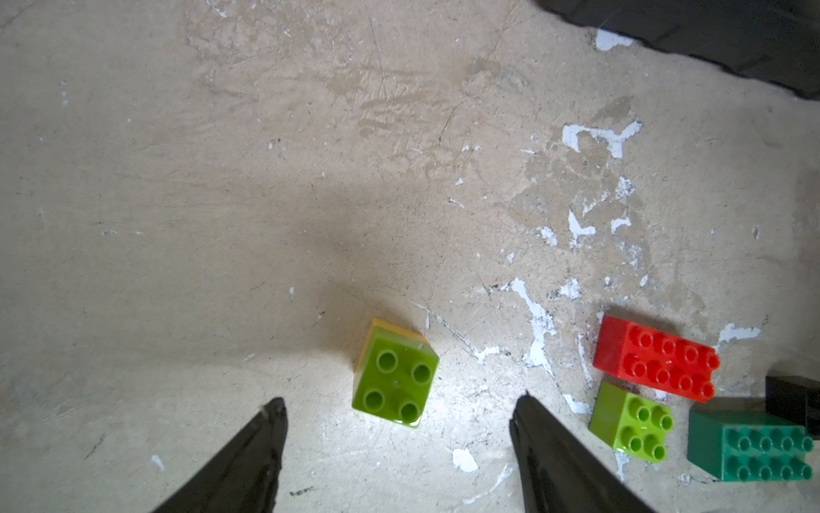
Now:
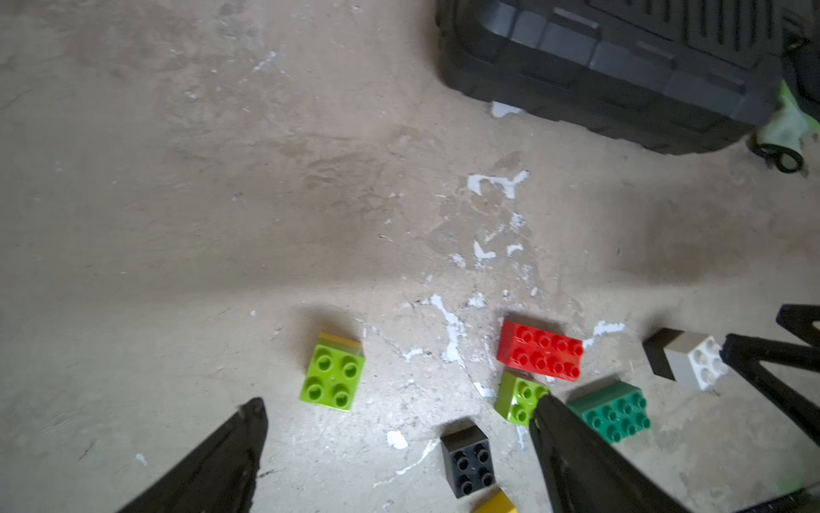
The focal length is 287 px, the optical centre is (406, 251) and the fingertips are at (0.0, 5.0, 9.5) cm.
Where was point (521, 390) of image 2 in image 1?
[635, 410]
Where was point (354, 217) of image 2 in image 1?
[417, 174]
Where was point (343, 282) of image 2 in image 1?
[402, 257]
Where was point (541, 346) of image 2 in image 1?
[662, 353]
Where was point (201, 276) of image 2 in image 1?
[230, 241]
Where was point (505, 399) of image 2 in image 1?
[610, 420]
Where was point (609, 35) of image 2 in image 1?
out of view
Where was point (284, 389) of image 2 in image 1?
[328, 388]
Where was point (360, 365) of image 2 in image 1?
[433, 366]
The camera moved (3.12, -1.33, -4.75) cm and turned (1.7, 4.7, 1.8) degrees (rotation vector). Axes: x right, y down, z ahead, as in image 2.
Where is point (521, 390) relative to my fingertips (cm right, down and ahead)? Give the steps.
Match in image 1: (635, 410)
Lens distortion: small
Corrected for the turn = (635, 410) rotated by (-1.7, -4.7, -1.8) degrees = (607, 405)
Parallax in x = 607 − 521 = 86 px
Pixels from centre = 607 − 406 = 201 px
Depth = (focal length × move right − pixels from centre × move ahead) ÷ parallax = (287 × 3.12 − 201 × (-4.75)) ÷ 86 = (895.44 − (-954.75)) ÷ 86 = 1850.19 ÷ 86 = 21.5 cm
Right of the camera ≈ 8.6 cm
Down from the camera ≈ 9.7 cm
From the fingertips = (right, down, depth) − fingertips = (8.6, 9.7, 21.5) − (0.0, 5.0, 9.5) = (8.6, 4.7, 12.0) cm
If I closed now, would that point be between the fingertips? no
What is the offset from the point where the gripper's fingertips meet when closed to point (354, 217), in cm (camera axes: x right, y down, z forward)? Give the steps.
Match in image 1: (417, 174)
Lens distortion: small
Corrected for the turn = (417, 174) rotated by (-1.7, -4.7, -1.8) degrees = (391, 183)
Parallax in x = 391 − 354 = 37 px
Pixels from centre = 391 − 406 = -15 px
Depth = (focal length × move right − pixels from centre × move ahead) ÷ parallax = (287 × 3.12 − (-15) × (-4.75)) ÷ 37 = (895.44 − 71.25) ÷ 37 = 824.19 ÷ 37 = 22.3 cm
Right of the camera ≈ -4.1 cm
Down from the camera ≈ -2.5 cm
From the fingertips = (right, down, depth) − fingertips = (-4.1, -2.5, 22.3) − (0.0, 5.0, 9.5) = (-4.1, -7.5, 12.8) cm
If I closed now, would that point be between the fingertips? no
